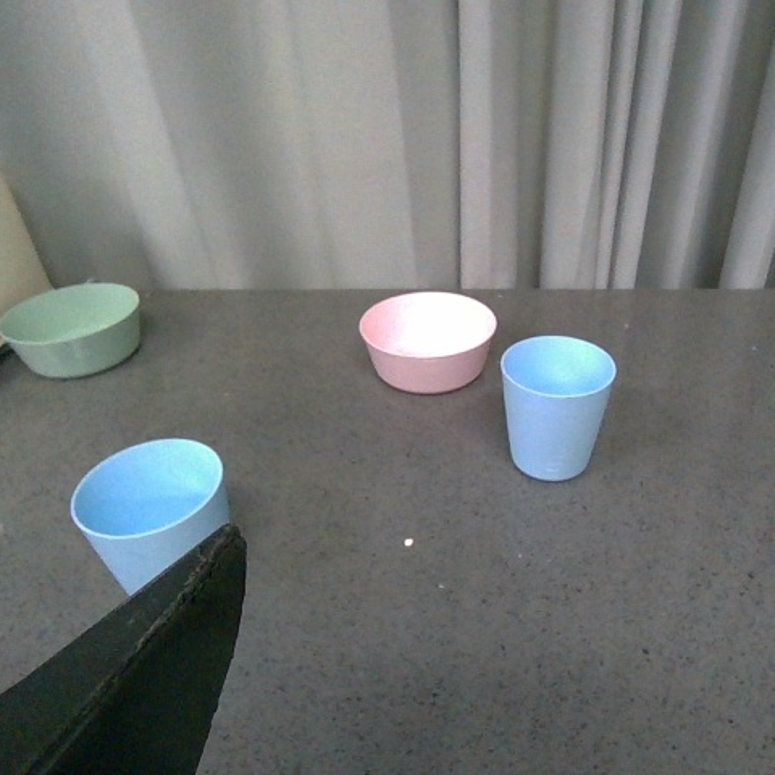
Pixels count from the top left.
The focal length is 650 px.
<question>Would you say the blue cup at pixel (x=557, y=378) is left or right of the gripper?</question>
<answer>Right.</answer>
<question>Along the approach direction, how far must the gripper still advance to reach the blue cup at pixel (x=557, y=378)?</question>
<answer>345 mm.</answer>
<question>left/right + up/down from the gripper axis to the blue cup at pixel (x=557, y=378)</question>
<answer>66 mm right, 159 mm down.</answer>
